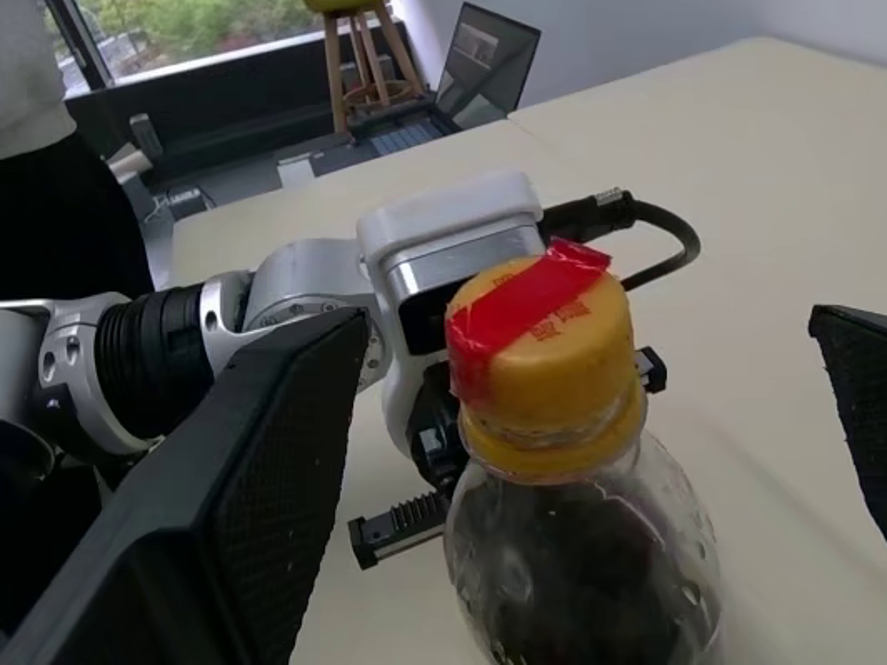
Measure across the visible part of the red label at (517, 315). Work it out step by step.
True size ≈ 3.0 cm
Edge pixels: (452, 372), (593, 250)
Apparent size = √((593 - 452)² + (372 - 250)²) = 186 px
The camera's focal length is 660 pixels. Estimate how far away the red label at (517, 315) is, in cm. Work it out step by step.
Depth = focal length · true size / apparent size = 660 · 3.0 / 186 = 10.6 cm
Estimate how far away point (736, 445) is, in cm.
33.4
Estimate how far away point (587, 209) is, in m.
0.19
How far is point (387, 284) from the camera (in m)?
0.17
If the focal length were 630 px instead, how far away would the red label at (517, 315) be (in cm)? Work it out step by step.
Depth = focal length · true size / apparent size = 630 · 3.0 / 186 = 10.2 cm
